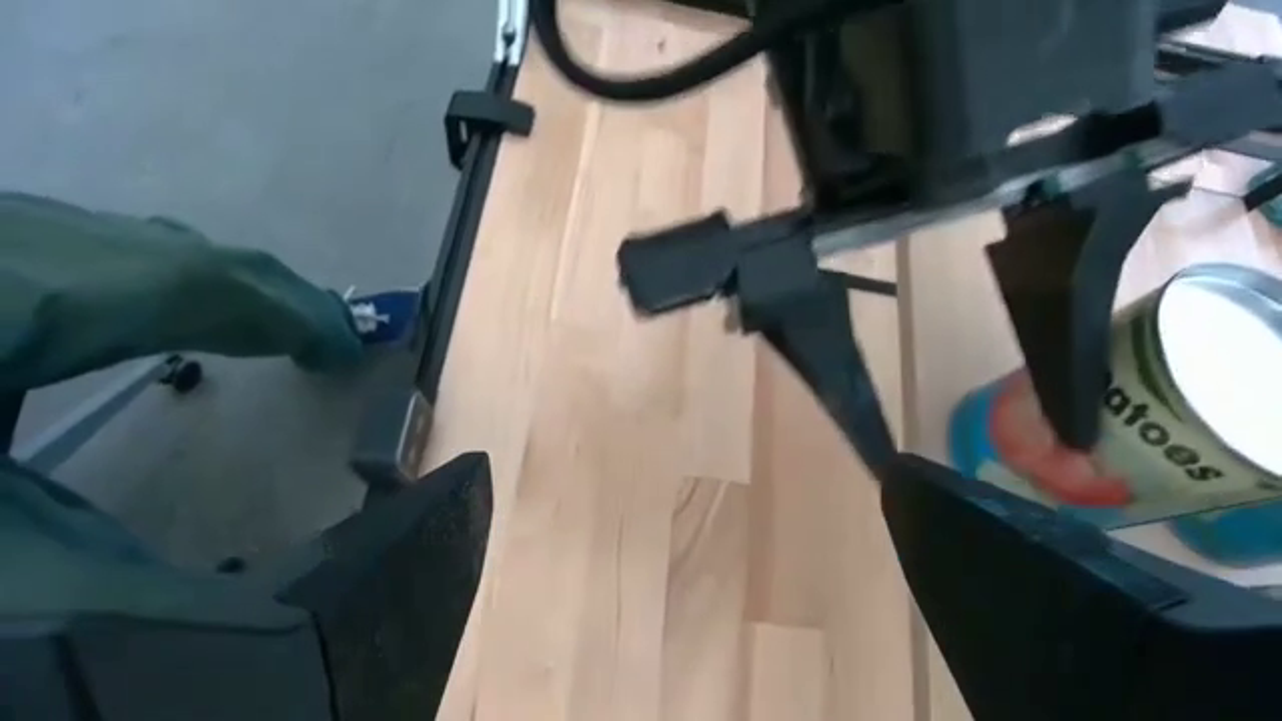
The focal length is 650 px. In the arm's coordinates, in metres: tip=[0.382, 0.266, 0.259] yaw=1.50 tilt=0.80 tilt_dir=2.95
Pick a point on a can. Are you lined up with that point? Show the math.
Can: at (1182, 459)
Where the gripper would land if it went straight down: (592, 605)
Gap right in the image ≈ 0.148 m
Gap up in the image ≈ 0.023 m
Image right, in the arm's axes = (cos(yaw), sin(yaw)) = (cos(1.50), sin(1.50)) = (0.071, 0.997)
Image up, in the arm's axes = (-sin(yaw), cos(yaw)) = (-0.997, 0.071)
Move = gap right × image right + gap up × image up = 0.148 × (0.071, 0.997) + 0.023 × (-0.997, 0.071) = (-0.012, 0.149) m
New position = tip + move = (0.382, 0.266) + (-0.012, 0.149) = (0.370, 0.415) m
Length of the move = √((-0.012)² + 0.149²) = 0.149 m
Lined up (within 0.02 m)? 0.149 ≥ 0.02, so no
